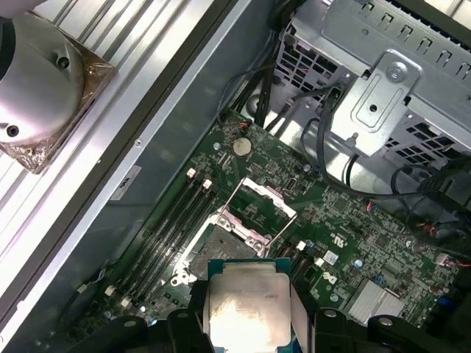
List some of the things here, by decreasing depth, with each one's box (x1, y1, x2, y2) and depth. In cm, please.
- black cable bundle: [231, 70, 263, 113], 34.0 cm
- black cable bundle: [254, 35, 280, 127], 33.2 cm
- black cable bundle: [345, 154, 360, 187], 31.9 cm
- green motherboard: [70, 113, 457, 340], 31.2 cm
- black cable bundle: [265, 87, 332, 138], 30.5 cm
- black cable bundle: [390, 165, 437, 216], 30.3 cm
- black cable bundle: [216, 63, 274, 125], 30.2 cm
- silver heatsink: [346, 279, 405, 326], 29.7 cm
- black cable bundle: [57, 267, 107, 335], 27.0 cm
- black cable bundle: [300, 88, 422, 199], 24.9 cm

